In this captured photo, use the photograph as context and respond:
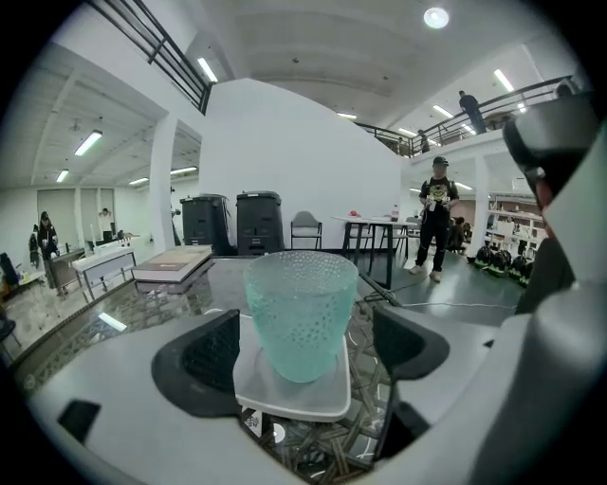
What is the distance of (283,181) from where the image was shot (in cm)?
232.1

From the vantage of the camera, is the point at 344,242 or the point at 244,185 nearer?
the point at 344,242

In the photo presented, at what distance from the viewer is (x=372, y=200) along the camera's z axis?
2.570 metres

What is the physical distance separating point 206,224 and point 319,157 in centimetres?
208.6

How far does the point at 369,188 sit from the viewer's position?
8.247 feet

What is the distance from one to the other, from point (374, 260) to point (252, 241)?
6.354 feet

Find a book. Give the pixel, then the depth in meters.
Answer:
(174, 263), 0.293 meters

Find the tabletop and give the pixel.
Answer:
[142, 305]

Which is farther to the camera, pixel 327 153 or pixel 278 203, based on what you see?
pixel 327 153

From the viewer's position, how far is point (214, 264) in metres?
0.415

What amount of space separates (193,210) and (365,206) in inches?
110.92

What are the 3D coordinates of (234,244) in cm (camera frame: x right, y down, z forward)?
(-116.1, 4.6, 220.5)

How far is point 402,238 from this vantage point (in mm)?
2266

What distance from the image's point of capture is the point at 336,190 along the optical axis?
8.055 feet

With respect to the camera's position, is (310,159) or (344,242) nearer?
(344,242)

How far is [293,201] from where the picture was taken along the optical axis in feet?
7.905

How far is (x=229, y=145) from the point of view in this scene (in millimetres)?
2087

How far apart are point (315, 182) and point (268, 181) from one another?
80.0 centimetres

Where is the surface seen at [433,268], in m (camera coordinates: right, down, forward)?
(1.793, 0.372, 1.597)

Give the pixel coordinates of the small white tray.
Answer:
[294,395]
